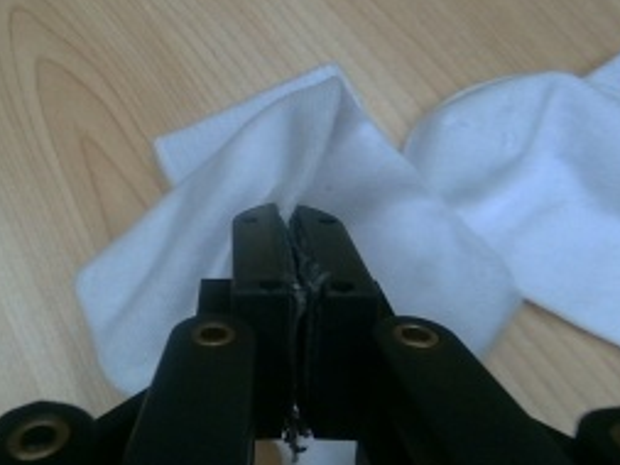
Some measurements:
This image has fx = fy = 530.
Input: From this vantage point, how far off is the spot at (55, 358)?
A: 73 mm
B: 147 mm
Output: B
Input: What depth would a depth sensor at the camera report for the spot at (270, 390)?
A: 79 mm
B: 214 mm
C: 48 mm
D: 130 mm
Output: A
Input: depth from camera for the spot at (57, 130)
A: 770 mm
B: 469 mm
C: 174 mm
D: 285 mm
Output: C
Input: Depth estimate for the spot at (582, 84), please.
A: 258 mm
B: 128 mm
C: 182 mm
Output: C
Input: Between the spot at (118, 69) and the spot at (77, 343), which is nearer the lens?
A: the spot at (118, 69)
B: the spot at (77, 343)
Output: B
